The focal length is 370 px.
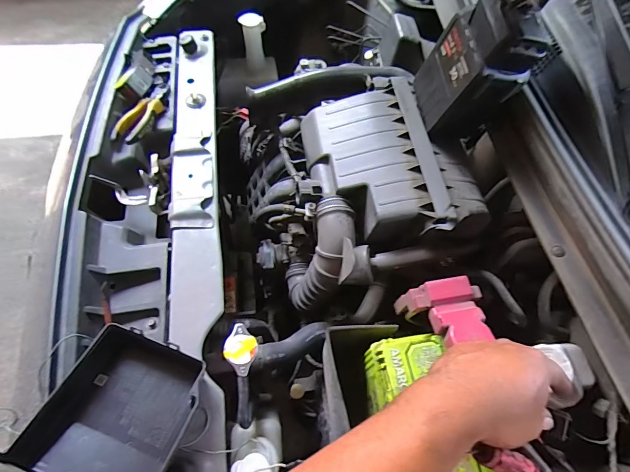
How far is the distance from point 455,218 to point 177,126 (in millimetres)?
494

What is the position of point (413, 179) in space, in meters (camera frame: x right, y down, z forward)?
(0.135, -0.077, 0.509)

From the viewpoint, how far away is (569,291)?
0.443 m

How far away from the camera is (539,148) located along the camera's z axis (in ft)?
1.472

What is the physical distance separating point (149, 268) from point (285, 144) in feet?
1.050

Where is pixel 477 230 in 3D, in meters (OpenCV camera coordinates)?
(0.229, -0.007, 0.527)

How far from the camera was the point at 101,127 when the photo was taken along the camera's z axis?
0.634 meters

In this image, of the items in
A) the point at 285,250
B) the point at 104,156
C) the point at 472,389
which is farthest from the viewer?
the point at 285,250

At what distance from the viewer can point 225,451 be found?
1.439ft

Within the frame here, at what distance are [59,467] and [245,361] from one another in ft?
0.721

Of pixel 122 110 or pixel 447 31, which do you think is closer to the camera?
pixel 447 31

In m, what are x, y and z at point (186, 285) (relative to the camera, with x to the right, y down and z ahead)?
(-0.183, 0.071, 0.532)

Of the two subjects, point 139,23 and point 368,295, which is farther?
point 139,23

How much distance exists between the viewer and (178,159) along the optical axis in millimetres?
626

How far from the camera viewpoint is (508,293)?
510 millimetres

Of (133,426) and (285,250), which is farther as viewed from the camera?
(285,250)

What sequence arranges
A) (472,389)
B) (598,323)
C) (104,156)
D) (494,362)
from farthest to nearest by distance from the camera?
(104,156)
(598,323)
(494,362)
(472,389)

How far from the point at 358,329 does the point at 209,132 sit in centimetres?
42.2

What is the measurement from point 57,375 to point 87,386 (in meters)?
0.049

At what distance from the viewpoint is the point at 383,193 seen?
1.673ft

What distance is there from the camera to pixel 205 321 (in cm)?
50.8

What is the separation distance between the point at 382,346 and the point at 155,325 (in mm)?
311

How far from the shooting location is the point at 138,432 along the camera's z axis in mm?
434
